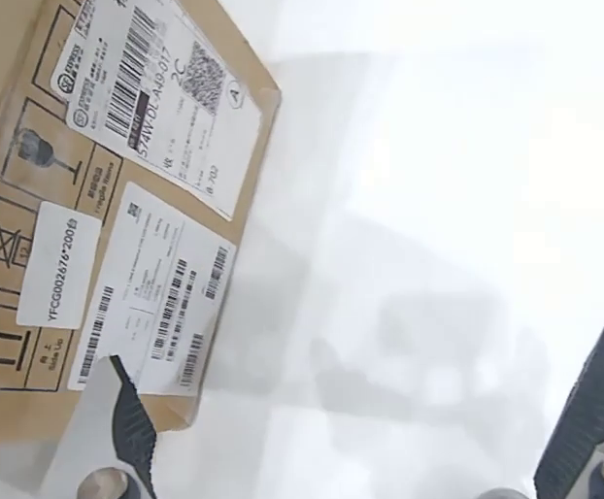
depth from camera for the spot at (590, 426)
(A) 29 mm
(B) 47 mm
(C) 17 mm
(D) 78 mm
(D)
From where this photo was taken, how far away is the spot at (367, 430)?
(A) 176 mm
(B) 123 mm
(C) 254 mm
(D) 365 mm
(C)
Kindly provide the distance between the spot at (595, 435) and the spot at (590, 426).
3 mm
Can you tell how far the spot at (565, 390) is from the camera?
(A) 216 mm
(B) 417 mm
(A)
Could you check which is nearer to the camera, the spot at (595, 435) or the spot at (238, 475)?
(A) the spot at (238, 475)
(B) the spot at (595, 435)
(B)
Work out whether the spot at (398, 395) or the spot at (7, 477) is the more distant one.
(A) the spot at (398, 395)
(B) the spot at (7, 477)
(B)
Judging from the image, how far is the spot at (565, 390) from the spot at (7, 477)?
(A) 573 mm
(B) 856 mm
(C) 258 mm
(D) 384 mm
(D)
Distance, the spot at (398, 395) to the spot at (238, 475)?
(A) 110 mm
(B) 72 mm
(A)
